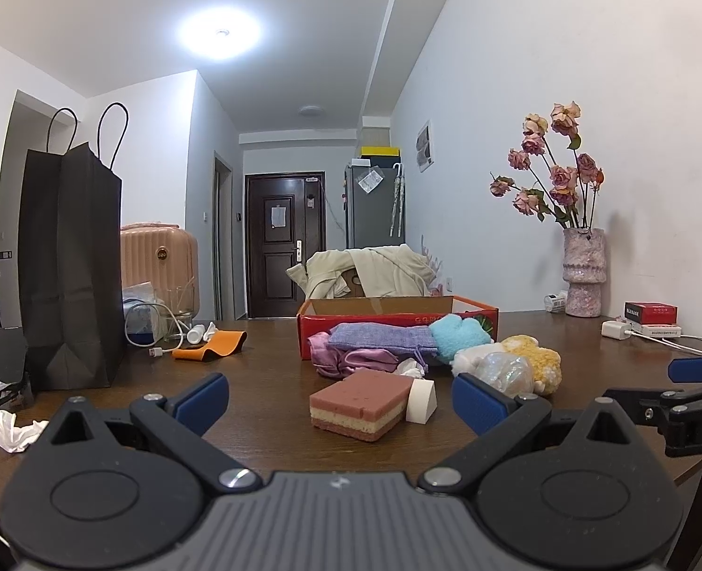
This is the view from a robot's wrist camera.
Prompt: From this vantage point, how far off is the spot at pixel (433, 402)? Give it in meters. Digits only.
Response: 0.33

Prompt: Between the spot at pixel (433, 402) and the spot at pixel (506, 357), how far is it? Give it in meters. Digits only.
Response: 0.09

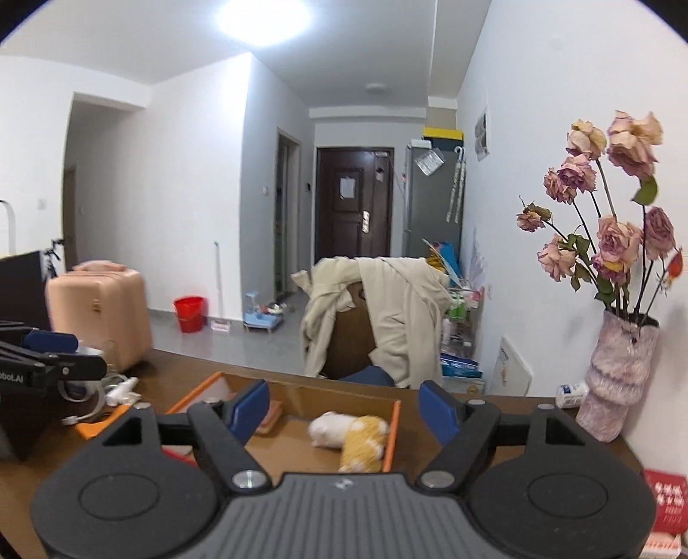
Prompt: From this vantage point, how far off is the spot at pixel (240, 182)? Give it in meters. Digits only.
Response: 2.57

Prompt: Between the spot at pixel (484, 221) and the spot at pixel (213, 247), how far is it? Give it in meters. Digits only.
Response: 2.33

